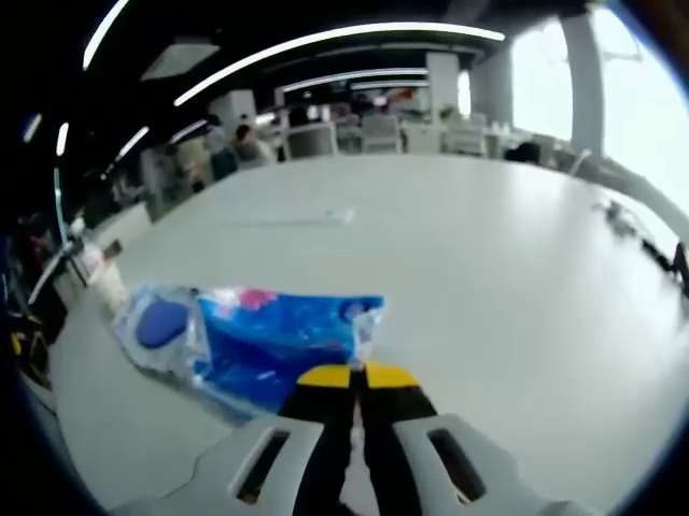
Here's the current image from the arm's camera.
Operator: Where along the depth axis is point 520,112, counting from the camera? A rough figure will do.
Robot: around 237 cm
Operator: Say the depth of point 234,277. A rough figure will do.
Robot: around 27 cm
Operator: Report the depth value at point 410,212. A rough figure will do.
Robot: around 37 cm
